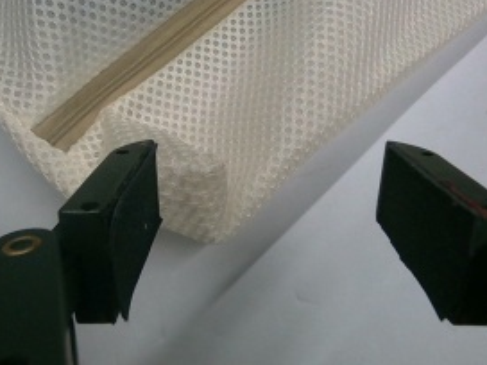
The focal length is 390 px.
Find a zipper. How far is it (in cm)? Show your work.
Location: (167, 34)
Opposite edges: (167, 20), (189, 46)
Span in the image = √((189 − 167)² + (46 − 20)²) = 34 px
Real span ≈ 1.4 cm
Distance from the camera = focal length × real span / span in the image = 390 × 1.4 / 34 = 16.1 cm
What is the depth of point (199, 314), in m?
0.14
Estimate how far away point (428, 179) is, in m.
0.08
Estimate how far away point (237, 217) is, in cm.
13.5
